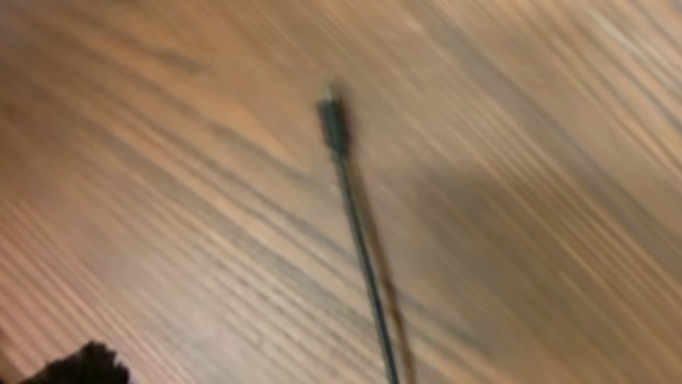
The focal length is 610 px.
Prompt: From this vantage point, how far off is the spot at pixel (675, 347)? Tell me briefly.
Response: The depth of the spot at pixel (675, 347) is 24.0 cm.

Prompt: Estimate the distance that separates the spot at pixel (173, 94) and the spot at pixel (400, 79). Answer in a sentence.
Response: The distance separating the spot at pixel (173, 94) and the spot at pixel (400, 79) is roughly 10.9 cm.

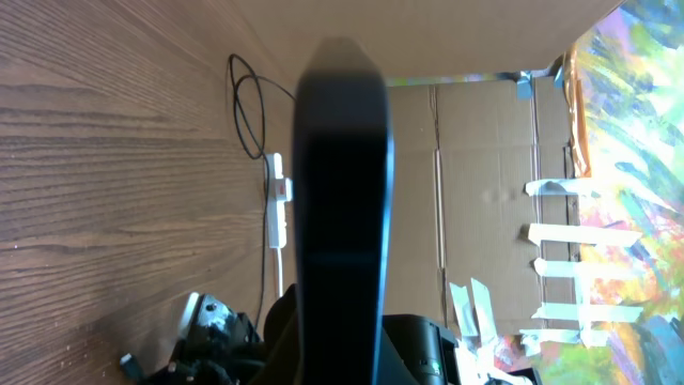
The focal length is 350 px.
Prompt: From this vantage point, how far off is the spot at pixel (63, 190)? Tell me briefly.
Response: The depth of the spot at pixel (63, 190) is 26.0 cm.

Prompt: Estimate the distance that separates the spot at pixel (63, 190) and the spot at pixel (447, 154). Answer in a sentence.
Response: The distance separating the spot at pixel (63, 190) and the spot at pixel (447, 154) is roughly 102.1 cm.

